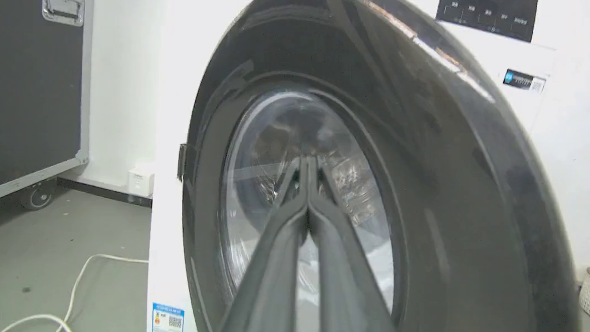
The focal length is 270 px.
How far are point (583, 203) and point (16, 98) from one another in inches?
78.16

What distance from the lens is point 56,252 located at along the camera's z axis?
877 millimetres

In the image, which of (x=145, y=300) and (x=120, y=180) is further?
(x=120, y=180)

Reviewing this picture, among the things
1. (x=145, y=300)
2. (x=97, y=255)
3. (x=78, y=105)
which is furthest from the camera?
(x=78, y=105)

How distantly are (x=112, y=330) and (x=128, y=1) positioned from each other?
1.021 metres

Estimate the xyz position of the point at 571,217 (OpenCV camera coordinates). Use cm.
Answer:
(107.4, 20.7, 95.6)

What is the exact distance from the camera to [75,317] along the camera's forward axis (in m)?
0.688

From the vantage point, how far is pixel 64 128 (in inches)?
39.84

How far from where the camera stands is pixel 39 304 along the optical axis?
70.1 centimetres

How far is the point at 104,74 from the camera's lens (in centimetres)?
103.8

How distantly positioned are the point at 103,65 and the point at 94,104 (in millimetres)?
159

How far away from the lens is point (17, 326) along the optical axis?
2.097 feet

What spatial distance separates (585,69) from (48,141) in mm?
1874

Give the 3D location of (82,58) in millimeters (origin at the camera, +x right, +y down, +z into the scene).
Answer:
(-773, -391, 988)

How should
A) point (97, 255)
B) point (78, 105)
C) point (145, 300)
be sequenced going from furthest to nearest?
point (78, 105)
point (97, 255)
point (145, 300)

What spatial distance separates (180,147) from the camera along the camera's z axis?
46.0 centimetres

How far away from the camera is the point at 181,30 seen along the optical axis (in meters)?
0.423

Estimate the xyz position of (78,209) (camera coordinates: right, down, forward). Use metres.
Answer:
(-0.840, 0.168, 1.100)

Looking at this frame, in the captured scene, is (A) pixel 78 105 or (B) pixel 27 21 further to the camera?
(A) pixel 78 105

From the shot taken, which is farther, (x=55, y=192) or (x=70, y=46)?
(x=55, y=192)

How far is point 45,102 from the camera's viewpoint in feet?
3.005

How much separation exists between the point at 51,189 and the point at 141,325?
747 millimetres

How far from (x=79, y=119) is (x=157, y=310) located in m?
0.851
